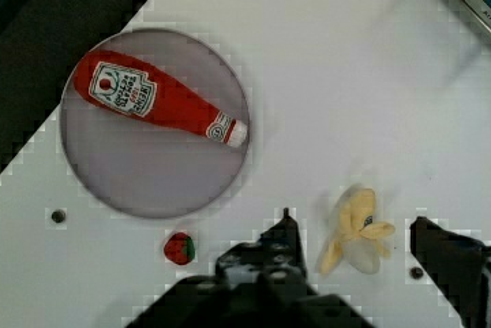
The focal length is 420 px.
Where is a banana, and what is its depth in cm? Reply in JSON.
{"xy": [355, 228], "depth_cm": 56.0}
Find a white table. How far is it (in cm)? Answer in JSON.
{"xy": [360, 103], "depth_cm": 56.8}
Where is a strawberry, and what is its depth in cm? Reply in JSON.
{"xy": [180, 248], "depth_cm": 54.3}
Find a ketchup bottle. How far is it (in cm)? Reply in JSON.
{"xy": [157, 99], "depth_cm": 49.2}
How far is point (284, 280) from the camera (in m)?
0.109
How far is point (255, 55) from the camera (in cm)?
56.2
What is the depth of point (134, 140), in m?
0.558
